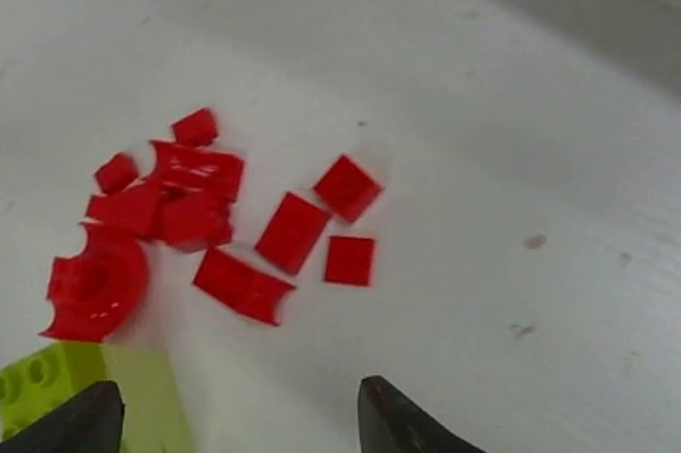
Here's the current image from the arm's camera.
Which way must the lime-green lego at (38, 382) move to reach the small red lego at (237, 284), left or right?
Right
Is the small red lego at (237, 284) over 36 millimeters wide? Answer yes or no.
No
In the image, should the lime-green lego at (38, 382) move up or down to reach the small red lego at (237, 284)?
Up
